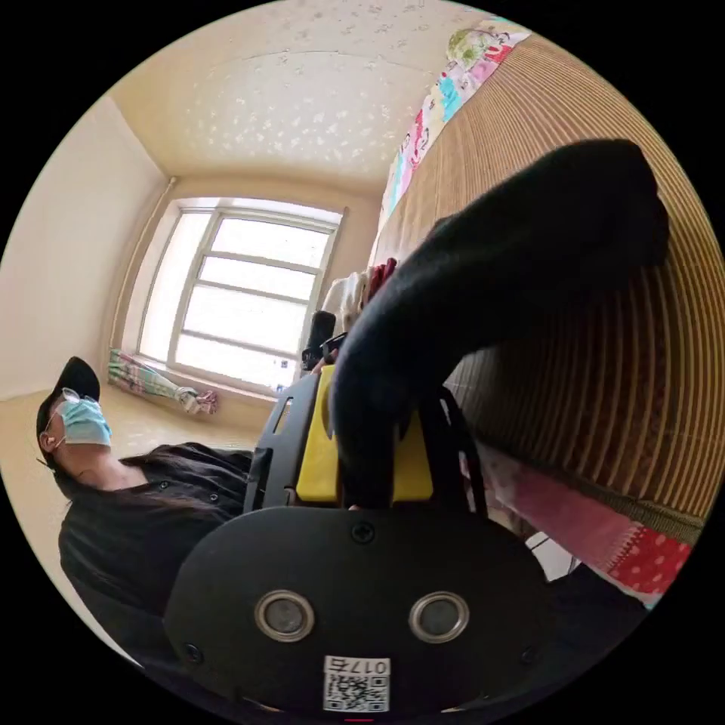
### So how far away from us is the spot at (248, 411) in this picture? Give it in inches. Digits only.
60.6

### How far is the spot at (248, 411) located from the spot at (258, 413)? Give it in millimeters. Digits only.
90

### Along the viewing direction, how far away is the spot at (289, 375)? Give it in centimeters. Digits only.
174.6

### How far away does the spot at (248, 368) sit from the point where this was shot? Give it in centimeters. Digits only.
168.6

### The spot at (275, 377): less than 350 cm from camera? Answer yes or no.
yes

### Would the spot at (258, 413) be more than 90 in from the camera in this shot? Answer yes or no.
no

